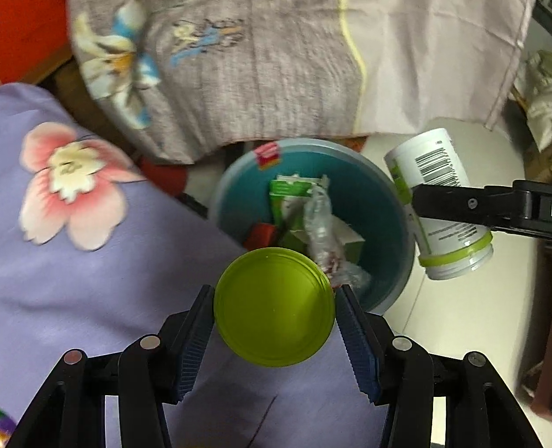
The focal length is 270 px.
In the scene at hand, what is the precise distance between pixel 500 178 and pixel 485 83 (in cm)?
89.5

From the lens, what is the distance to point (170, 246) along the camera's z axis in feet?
0.601

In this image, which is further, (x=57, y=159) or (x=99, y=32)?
(x=99, y=32)

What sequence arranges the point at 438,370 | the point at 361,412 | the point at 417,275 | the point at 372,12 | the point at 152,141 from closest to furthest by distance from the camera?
the point at 438,370
the point at 361,412
the point at 372,12
the point at 152,141
the point at 417,275

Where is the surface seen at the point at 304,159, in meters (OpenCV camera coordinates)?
(0.037, -0.084, 0.347)

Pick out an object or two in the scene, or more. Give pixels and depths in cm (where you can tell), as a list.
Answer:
- purple flowered bedcover (39, 269)
- round green lid (274, 306): 11.8 cm
- grey-pink sheet (282, 49): 32.7 cm
- teal bin (387, 220): 32.7 cm

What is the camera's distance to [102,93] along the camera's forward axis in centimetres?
35.3

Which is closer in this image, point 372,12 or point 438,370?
point 438,370

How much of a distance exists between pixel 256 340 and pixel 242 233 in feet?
0.890

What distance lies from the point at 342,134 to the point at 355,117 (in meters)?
0.038

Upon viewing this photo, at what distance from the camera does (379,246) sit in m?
0.344

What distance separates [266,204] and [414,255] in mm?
213

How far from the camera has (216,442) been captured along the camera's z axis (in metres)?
0.132

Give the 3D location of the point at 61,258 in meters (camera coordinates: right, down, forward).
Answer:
(-0.173, 0.028, 0.168)

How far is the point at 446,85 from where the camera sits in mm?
409

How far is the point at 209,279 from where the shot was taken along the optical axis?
0.585 ft

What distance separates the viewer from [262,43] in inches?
12.68

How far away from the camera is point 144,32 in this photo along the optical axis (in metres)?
0.339
